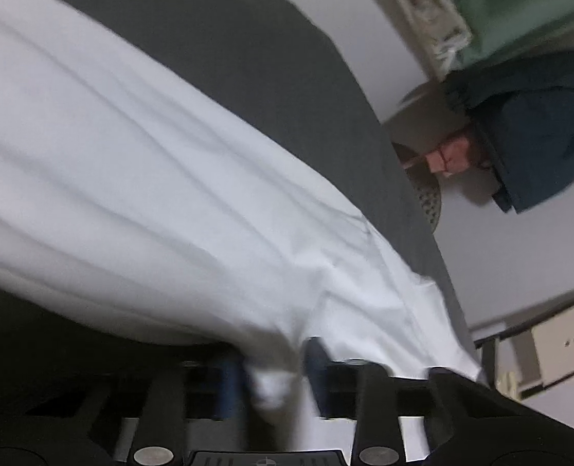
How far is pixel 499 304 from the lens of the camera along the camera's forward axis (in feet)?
5.066

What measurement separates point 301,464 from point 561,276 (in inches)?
71.41

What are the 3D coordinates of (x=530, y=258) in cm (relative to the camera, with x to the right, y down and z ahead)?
(107.6, 9.5, 145.0)

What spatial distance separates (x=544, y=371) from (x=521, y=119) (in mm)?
1142

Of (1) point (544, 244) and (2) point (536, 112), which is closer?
(2) point (536, 112)

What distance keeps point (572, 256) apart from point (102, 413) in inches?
71.97

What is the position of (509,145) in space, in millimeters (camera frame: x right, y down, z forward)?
(738, -297, 1098)

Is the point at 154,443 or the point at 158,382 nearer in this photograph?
the point at 154,443

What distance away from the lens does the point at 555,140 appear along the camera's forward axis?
3.363 feet

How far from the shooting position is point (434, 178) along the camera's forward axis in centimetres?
155.3

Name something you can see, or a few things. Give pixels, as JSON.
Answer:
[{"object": "shirt", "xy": [86, 154]}]

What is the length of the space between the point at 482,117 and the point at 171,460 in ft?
4.359

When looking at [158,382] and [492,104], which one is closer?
[158,382]

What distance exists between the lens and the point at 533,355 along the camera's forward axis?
1.433m

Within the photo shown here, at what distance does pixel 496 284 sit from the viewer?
1.543 metres

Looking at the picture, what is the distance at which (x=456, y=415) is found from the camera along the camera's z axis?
7.1 centimetres

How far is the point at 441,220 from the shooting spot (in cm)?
162.3

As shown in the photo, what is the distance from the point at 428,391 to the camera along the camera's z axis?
0.087m
